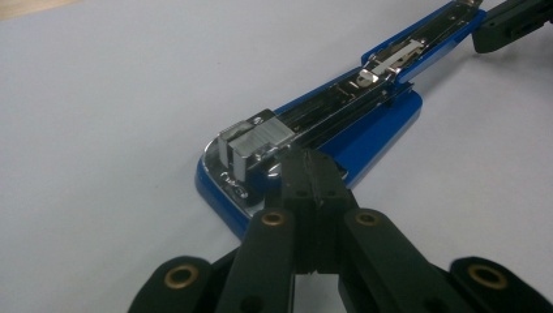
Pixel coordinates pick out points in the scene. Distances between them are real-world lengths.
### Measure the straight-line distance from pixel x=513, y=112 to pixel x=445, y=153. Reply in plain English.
Straight line: 2.8 inches.

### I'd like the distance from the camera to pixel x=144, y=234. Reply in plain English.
Estimated at 4.5 inches.

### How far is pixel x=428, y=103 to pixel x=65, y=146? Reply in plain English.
Roughly 8.2 inches in a straight line.

